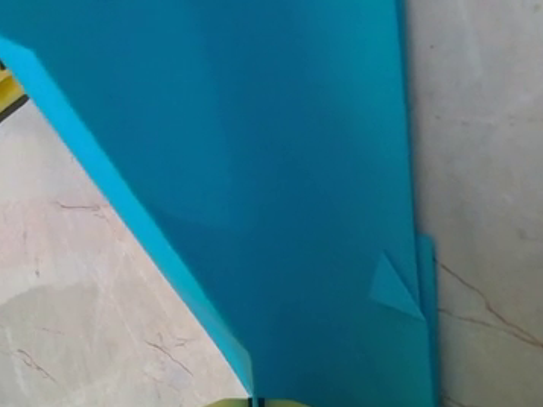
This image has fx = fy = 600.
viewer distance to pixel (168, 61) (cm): 7.5
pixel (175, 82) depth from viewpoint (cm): 7.5
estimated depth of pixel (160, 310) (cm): 13.5
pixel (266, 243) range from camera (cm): 8.2
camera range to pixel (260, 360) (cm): 8.5
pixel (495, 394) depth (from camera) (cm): 7.7
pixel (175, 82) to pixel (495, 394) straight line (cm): 5.7
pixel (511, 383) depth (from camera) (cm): 7.6
